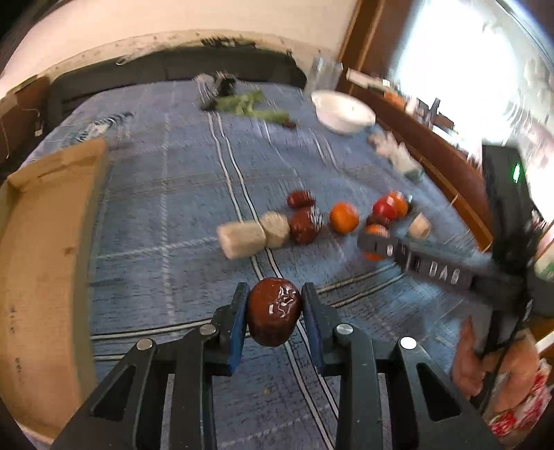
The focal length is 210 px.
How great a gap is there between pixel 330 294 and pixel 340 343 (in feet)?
0.323

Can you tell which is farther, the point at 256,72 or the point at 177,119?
the point at 256,72

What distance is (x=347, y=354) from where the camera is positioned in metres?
0.065

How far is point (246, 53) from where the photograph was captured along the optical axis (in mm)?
949

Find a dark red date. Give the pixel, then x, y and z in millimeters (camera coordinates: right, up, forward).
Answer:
(273, 316), at (-1, -39, 94)

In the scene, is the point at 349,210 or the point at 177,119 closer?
the point at 349,210

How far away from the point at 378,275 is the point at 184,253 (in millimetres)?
179

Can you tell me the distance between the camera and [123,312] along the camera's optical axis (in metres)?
0.117

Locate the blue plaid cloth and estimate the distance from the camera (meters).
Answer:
(166, 207), 0.186 meters

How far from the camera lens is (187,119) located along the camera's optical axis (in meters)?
0.303

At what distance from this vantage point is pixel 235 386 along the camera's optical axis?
107mm

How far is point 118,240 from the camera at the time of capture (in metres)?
0.150

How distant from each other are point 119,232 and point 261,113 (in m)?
0.314

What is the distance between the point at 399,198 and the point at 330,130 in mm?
232

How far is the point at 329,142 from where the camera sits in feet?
1.023

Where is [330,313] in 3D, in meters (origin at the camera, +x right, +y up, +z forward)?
(0.024, -0.036, 0.089)

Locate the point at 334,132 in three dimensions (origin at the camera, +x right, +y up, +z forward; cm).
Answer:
(12.2, 20.9, 39.7)

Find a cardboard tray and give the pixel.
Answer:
(37,260)

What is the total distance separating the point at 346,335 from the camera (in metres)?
0.072

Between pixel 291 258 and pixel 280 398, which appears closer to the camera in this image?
pixel 280 398
